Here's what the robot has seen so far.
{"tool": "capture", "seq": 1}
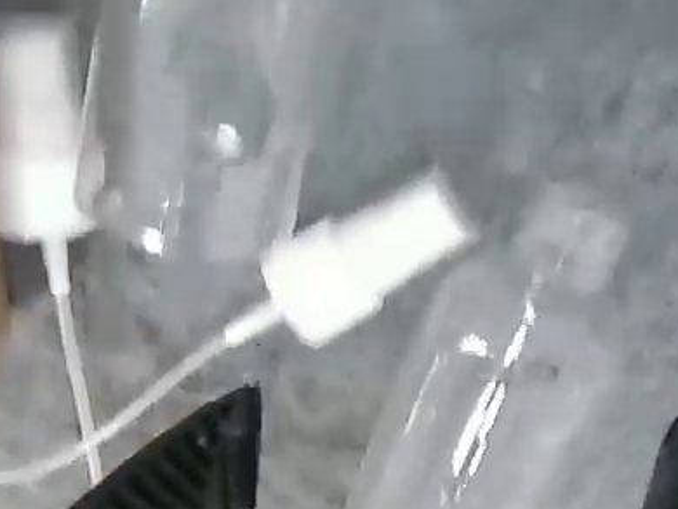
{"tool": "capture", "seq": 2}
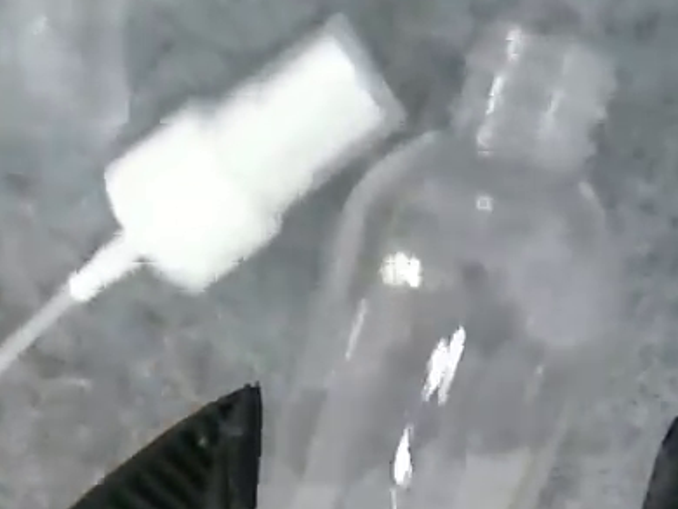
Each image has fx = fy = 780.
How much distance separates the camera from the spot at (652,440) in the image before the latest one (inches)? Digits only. 7.4
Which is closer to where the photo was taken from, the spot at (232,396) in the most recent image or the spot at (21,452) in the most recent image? spot at (232,396) in the most recent image
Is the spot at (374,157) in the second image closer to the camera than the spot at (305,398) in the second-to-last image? Yes.
